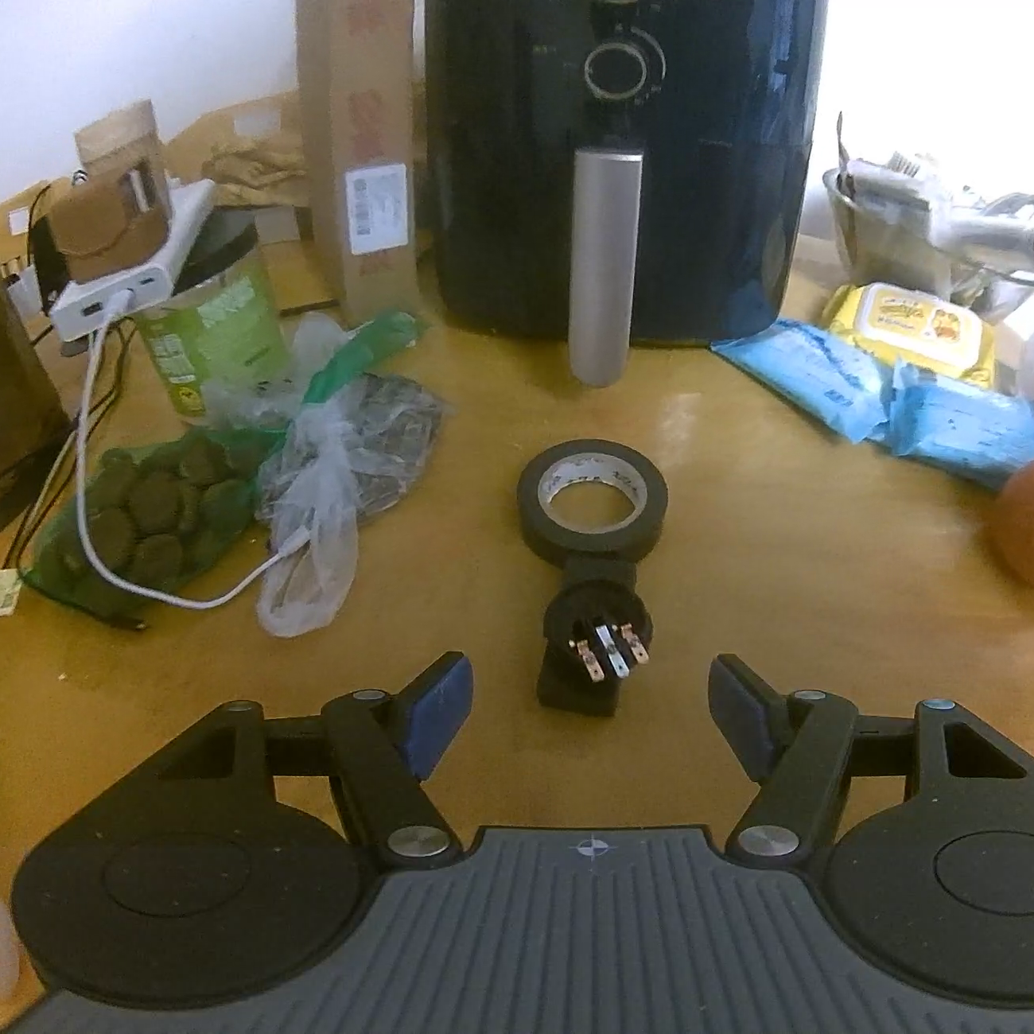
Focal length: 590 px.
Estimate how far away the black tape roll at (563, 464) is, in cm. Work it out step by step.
Real span ≈ 7.1 cm
Opposite edges: (518, 504), (667, 498)
Span in pixels = √((667 - 518)² + (504 - 498)²) = 149 px
Distance = focal length × real span / span in pixels = 590 × 7.1 / 149 = 28.1 cm
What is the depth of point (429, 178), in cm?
32.1
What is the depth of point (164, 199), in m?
0.214
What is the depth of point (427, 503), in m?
0.297
